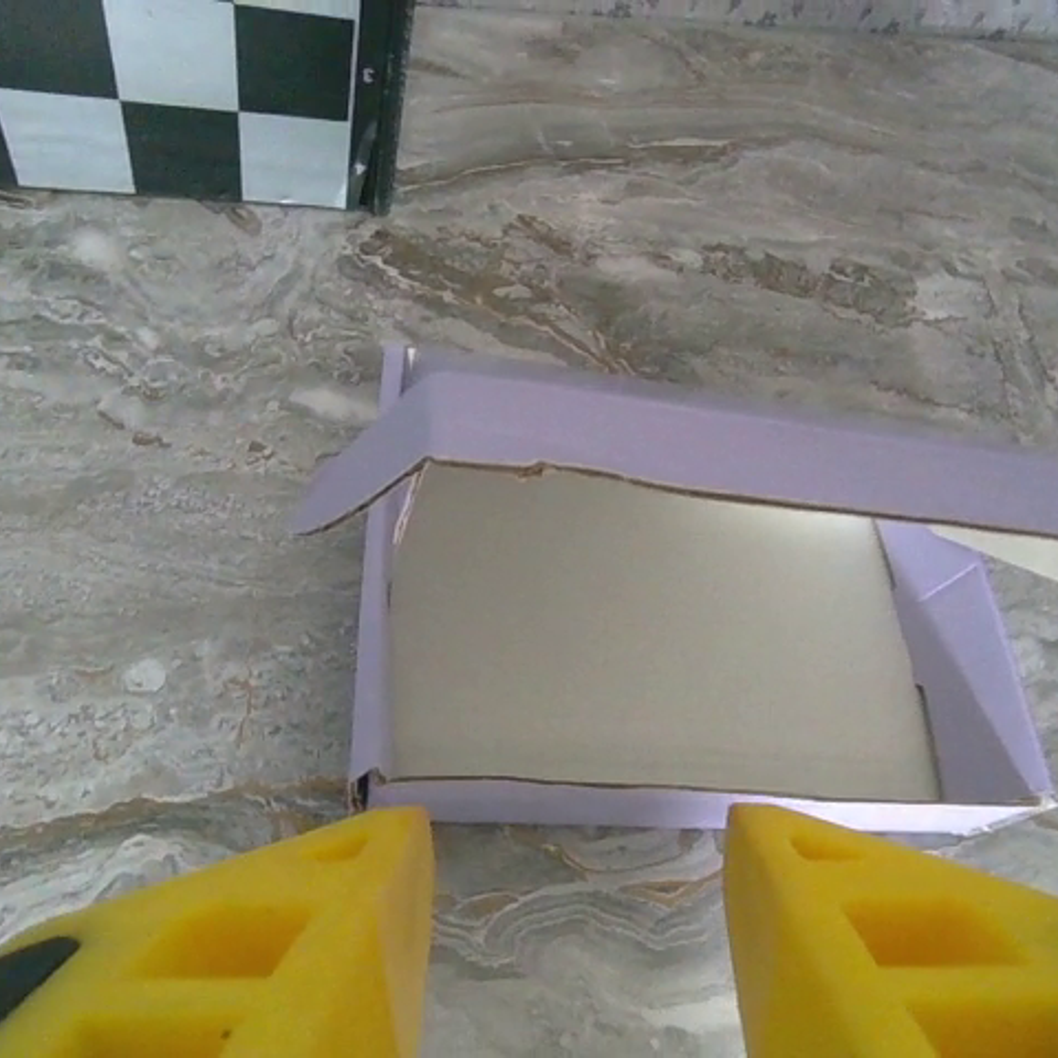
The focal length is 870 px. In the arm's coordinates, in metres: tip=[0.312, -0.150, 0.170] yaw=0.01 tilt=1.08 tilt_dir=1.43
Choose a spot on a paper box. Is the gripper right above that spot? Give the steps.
Paper box: at (664, 640)
Spot straight below the gripper: (412, 1011)
Offset right in the picture ≈ 0.073 m
Offset up in the picture ≈ 0.113 m
Picture right, in the arm's axes = (cos(yaw), sin(yaw)) = (cos(0.01), sin(0.01)) = (1.000, 0.010)
Picture up, in the arm's axes = (-sin(yaw), cos(yaw)) = (-0.010, 1.000)
Move = offset right × picture right + offset up × picture up = 0.073 × (1.000, 0.010) + 0.113 × (-0.010, 1.000) = (0.072, 0.114) m
Goal = tip + move = (0.312, -0.150) + (0.072, 0.114) = (0.384, -0.036) m
Distance to move = √(0.072² + 0.114²) = 0.135 m
Lined up (within 0.02 m)? 0.135 ≥ 0.02, so no
